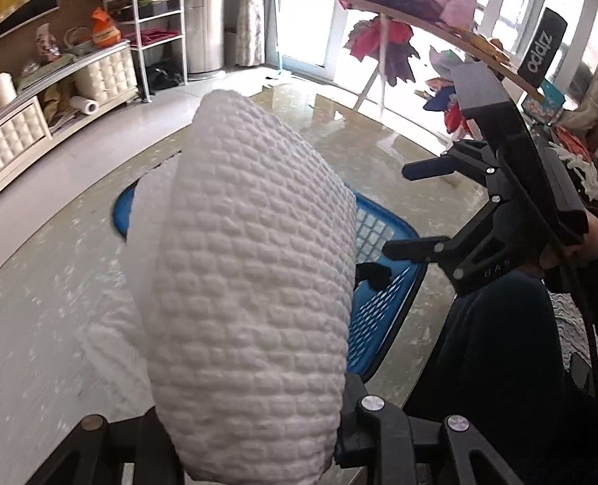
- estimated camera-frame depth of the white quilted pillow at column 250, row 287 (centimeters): 7
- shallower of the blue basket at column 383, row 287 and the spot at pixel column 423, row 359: blue basket at column 383, row 287
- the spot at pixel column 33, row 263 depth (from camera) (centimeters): 31
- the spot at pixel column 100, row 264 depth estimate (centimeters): 33
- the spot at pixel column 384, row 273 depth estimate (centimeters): 28
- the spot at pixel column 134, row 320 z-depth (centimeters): 28
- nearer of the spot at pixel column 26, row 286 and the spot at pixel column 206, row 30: spot at pixel column 26, row 286
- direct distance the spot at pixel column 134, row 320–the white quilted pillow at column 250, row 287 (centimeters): 28
